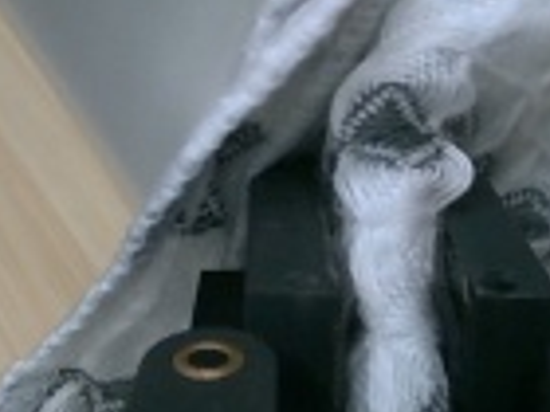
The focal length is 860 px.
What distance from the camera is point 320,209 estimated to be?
0.088 m

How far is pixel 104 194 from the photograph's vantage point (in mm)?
194

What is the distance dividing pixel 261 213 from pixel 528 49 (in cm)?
3.3

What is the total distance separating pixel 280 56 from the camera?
89mm

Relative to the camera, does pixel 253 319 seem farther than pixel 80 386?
No

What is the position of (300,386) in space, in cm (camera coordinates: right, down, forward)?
(0.2, 1.6, 7.6)

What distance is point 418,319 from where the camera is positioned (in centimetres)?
7.9

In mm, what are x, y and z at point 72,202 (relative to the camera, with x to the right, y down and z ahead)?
(-46, -1, 195)

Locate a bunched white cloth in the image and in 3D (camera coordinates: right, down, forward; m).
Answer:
[473, 68], at (0.020, -0.014, 0.087)

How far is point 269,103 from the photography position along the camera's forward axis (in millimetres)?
91

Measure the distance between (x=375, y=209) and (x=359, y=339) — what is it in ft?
0.043

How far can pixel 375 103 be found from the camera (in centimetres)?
8.7

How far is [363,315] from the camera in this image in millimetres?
80

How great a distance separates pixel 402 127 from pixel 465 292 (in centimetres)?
2.0

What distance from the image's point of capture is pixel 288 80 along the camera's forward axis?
90 mm

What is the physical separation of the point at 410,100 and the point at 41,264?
0.121 m
